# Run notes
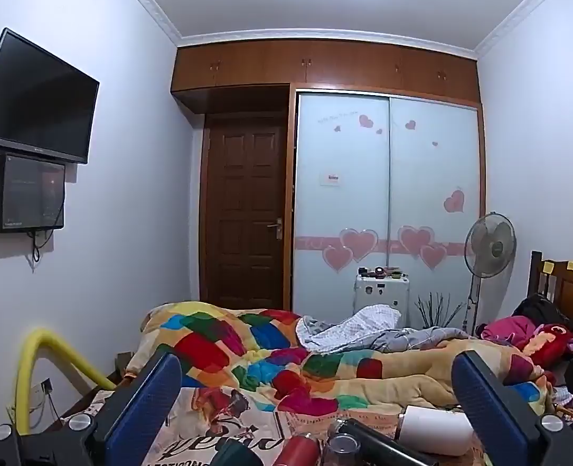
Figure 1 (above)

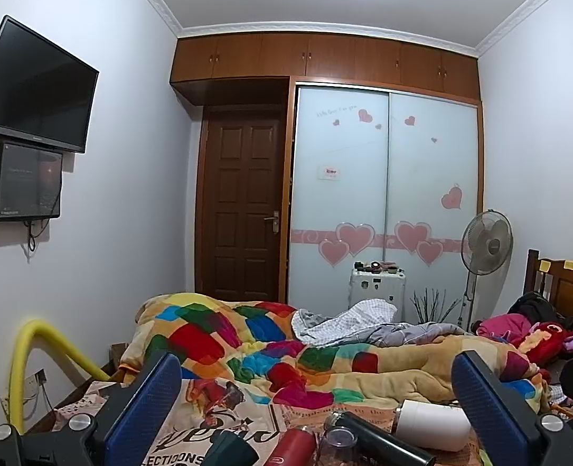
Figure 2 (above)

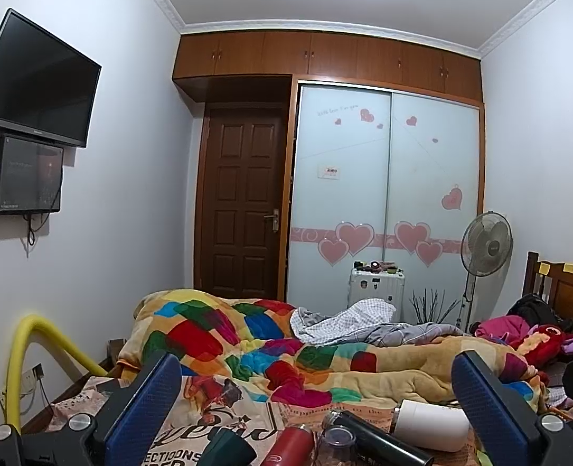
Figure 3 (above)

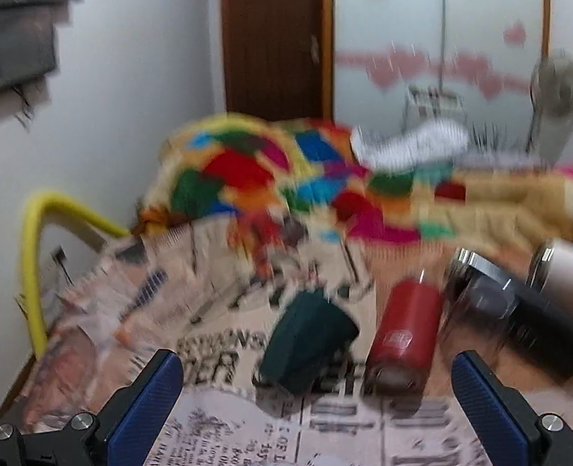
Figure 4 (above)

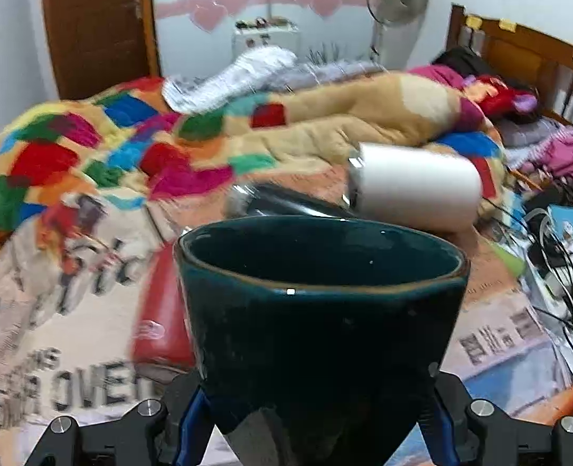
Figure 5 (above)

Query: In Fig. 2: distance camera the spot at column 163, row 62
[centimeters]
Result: roughly 218.8 cm
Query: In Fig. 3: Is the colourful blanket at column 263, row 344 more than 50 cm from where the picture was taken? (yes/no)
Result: yes
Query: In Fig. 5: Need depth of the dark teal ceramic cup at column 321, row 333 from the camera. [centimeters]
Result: roughly 5.5 cm
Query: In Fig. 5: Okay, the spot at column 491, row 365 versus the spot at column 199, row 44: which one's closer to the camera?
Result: the spot at column 491, row 365
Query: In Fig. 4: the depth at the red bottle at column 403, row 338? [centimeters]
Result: roughly 25.2 cm
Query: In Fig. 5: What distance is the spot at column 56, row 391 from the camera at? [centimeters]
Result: roughly 21.9 cm
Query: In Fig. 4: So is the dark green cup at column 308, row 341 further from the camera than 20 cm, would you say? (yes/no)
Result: yes
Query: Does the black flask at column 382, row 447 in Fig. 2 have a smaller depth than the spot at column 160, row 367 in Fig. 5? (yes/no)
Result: no
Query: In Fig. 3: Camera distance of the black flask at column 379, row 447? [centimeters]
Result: roughly 41.0 cm
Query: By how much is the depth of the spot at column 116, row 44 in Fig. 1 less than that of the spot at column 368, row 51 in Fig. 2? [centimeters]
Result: 71.2 cm
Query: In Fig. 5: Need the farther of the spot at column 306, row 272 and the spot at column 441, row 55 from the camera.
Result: the spot at column 441, row 55
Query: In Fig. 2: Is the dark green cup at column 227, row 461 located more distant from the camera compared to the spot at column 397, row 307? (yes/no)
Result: no
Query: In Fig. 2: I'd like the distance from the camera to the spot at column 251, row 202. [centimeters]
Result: roughly 299.7 cm
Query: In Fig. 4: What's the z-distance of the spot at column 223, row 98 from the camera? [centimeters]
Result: roughly 269.1 cm
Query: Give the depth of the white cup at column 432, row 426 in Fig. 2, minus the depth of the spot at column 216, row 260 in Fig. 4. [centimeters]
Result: -17.9 cm
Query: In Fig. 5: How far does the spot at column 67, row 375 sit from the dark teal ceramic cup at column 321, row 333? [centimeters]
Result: roughly 30.0 cm
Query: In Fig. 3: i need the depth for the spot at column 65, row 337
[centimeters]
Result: roughly 121.4 cm
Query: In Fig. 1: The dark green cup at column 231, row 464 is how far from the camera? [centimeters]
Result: roughly 39.3 cm
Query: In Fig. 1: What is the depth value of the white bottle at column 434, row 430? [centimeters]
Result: roughly 43.0 cm
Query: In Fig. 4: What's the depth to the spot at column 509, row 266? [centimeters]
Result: roughly 52.1 cm
